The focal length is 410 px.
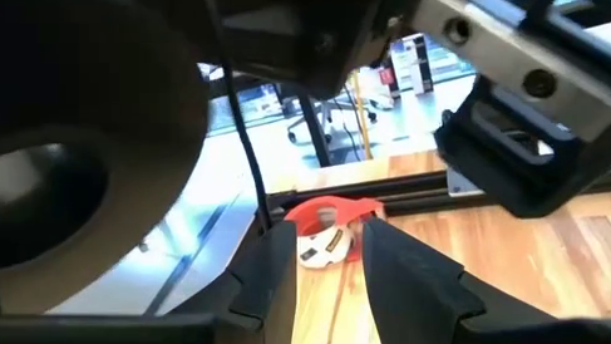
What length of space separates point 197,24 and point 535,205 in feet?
0.28

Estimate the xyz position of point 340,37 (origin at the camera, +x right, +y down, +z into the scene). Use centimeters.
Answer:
(0.8, -3.1, 9.5)

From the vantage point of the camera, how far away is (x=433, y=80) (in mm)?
3132

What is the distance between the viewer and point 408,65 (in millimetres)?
3125

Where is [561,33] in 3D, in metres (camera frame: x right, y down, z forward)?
(0.052, -0.028, 0.085)

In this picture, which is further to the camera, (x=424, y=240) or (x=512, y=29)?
(x=424, y=240)

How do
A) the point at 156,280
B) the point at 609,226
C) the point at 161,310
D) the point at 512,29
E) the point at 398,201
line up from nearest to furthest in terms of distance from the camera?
the point at 512,29
the point at 609,226
the point at 398,201
the point at 161,310
the point at 156,280

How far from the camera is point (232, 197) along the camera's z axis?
272.9cm

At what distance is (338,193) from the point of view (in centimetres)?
64.4

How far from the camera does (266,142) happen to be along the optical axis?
3351 mm

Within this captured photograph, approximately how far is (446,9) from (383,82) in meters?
3.33

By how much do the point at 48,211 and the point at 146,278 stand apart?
7.713 feet

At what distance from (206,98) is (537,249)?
469 millimetres

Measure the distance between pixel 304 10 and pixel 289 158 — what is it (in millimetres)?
2828

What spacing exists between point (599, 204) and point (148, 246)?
2.43 metres

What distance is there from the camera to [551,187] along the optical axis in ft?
0.30

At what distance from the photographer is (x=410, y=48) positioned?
3.06m

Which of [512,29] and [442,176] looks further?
[442,176]

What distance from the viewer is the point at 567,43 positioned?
3.33 inches

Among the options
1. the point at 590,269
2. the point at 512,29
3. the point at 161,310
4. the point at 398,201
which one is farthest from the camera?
the point at 161,310

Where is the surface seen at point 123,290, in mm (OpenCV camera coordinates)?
(-988, 642, 2134)

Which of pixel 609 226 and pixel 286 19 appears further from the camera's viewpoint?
pixel 609 226

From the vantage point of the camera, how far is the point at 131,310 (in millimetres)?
1963
